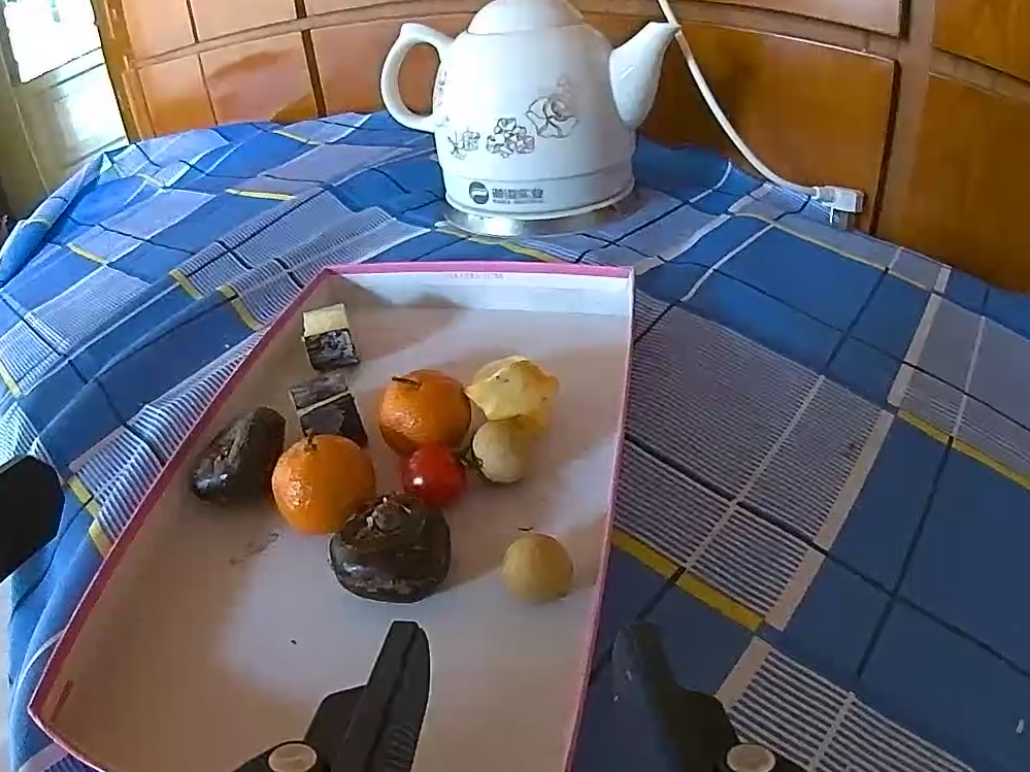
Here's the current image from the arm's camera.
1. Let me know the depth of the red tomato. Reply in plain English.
Somewhere near 0.243 metres.
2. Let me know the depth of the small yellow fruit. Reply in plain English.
Somewhere near 0.212 metres.
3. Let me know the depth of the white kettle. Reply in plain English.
Somewhere near 0.371 metres.
